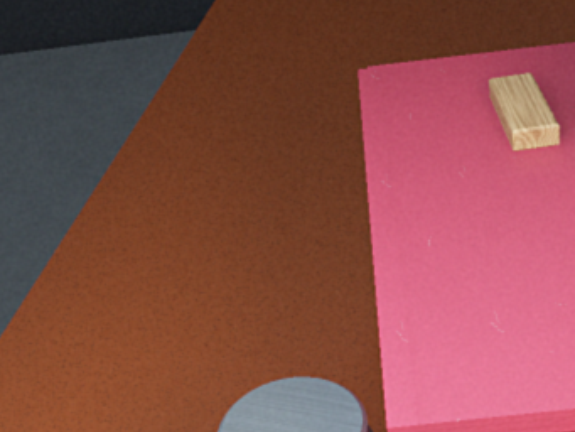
[request] Estimate the distance between the camera and the block near (x=523, y=112).
[reply] Approx. 57.2 cm.
[request] I'm trying to tell which is farther from the camera, pixel (x=360, y=226) or pixel (x=553, y=167).
[reply] Pixel (x=360, y=226).
[request] Tell me how far into the scene pixel (x=494, y=380) sits, measured from the camera.
[reply] Approx. 42.6 cm.
[request] Measure pixel (x=447, y=363) to the block near (x=523, y=112), straight line.
[reply] Approx. 18.4 cm.
[request] Is it more than 80 cm from the camera to pixel (x=408, y=280)?
[reply] No.
